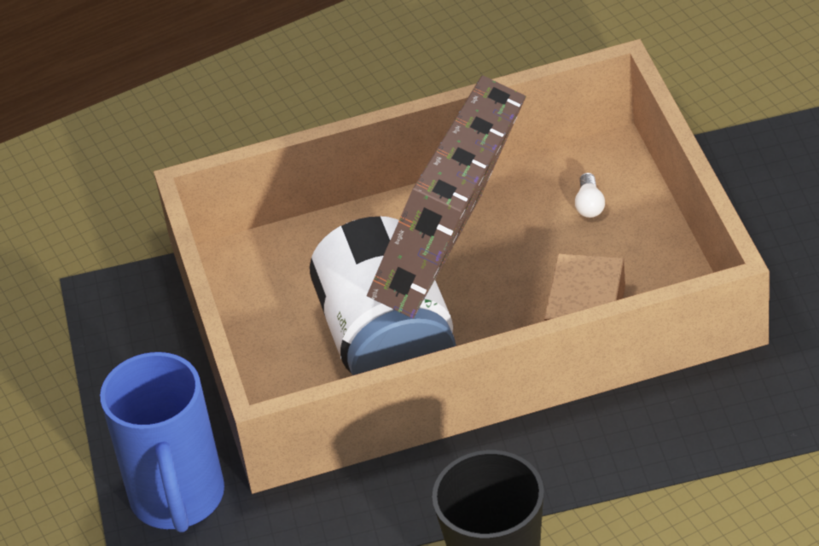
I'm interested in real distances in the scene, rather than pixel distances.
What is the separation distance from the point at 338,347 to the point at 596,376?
0.181 m

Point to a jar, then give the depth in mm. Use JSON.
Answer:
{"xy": [363, 317], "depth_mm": 1784}

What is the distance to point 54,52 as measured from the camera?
3.089 m

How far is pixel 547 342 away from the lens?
1.765 m

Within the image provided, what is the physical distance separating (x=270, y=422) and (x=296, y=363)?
0.126 m

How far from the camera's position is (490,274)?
1.903m

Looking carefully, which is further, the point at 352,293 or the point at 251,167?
the point at 251,167

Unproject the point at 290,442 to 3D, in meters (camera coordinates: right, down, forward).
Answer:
(-0.081, 0.115, 1.761)

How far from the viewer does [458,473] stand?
165.9 cm

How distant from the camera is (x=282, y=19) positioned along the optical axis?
3.090m

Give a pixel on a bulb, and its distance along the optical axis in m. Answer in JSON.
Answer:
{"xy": [589, 197], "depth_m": 1.918}

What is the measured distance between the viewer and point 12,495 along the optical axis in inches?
71.18

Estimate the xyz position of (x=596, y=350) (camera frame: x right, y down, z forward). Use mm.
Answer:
(129, 53, 1786)

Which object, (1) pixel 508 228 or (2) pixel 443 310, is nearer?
(2) pixel 443 310

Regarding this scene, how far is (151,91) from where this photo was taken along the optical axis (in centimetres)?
208.6

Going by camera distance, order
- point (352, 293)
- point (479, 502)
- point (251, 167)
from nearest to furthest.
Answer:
point (479, 502) < point (352, 293) < point (251, 167)

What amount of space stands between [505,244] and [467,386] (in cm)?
18.2

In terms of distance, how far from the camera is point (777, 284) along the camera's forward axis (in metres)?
1.872

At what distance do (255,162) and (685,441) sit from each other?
38.7 centimetres
